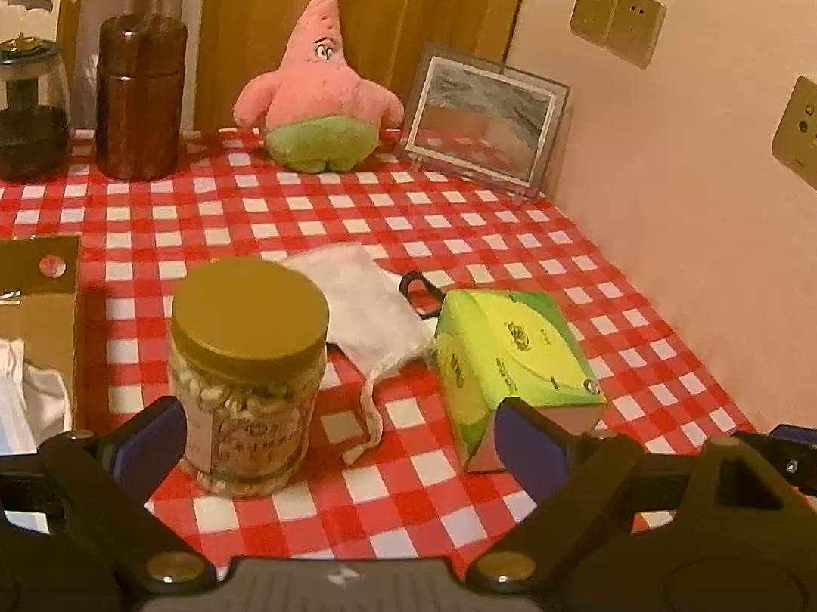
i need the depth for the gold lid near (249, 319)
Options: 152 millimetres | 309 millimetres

309 millimetres

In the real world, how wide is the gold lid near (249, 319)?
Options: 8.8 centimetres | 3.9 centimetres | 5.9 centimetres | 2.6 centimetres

8.8 centimetres

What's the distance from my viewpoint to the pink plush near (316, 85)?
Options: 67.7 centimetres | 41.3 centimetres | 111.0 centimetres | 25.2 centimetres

67.7 centimetres

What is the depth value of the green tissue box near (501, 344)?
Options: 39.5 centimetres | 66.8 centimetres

39.5 centimetres

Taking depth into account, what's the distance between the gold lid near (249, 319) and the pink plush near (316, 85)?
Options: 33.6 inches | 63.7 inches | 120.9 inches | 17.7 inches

17.7 inches

